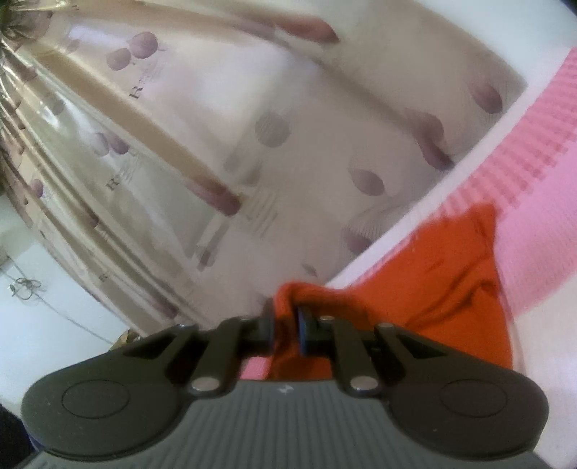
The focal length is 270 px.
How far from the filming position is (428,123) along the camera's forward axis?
1.291 ft

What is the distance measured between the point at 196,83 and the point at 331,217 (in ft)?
1.431

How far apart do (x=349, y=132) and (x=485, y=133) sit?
271mm

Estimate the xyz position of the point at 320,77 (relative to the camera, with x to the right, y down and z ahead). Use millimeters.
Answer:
(59, -308, 432)

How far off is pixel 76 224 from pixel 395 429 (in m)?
1.292

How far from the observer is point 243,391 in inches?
2.13

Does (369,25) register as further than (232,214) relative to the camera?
No

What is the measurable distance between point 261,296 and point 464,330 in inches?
25.71

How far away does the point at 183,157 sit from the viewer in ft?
1.934

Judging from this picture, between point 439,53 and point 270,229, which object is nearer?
point 439,53

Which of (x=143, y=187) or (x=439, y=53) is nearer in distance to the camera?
(x=439, y=53)

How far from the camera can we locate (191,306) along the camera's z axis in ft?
2.771

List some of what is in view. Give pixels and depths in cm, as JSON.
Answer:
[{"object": "small orange knit garment", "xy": [426, 289], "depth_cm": 30.2}]

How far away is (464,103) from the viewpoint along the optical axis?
358mm

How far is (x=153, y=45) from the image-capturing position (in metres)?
0.499

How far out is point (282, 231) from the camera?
0.648 m

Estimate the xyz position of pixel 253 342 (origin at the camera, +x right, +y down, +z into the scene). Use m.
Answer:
(-0.012, 0.034, 0.086)

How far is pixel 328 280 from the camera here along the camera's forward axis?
2.224ft
